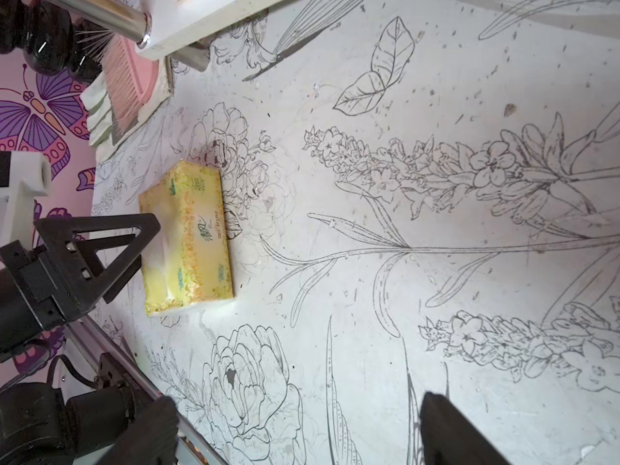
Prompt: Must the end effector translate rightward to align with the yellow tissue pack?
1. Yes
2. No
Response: 2.

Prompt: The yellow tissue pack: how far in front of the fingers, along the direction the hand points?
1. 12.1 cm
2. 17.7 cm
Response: 2.

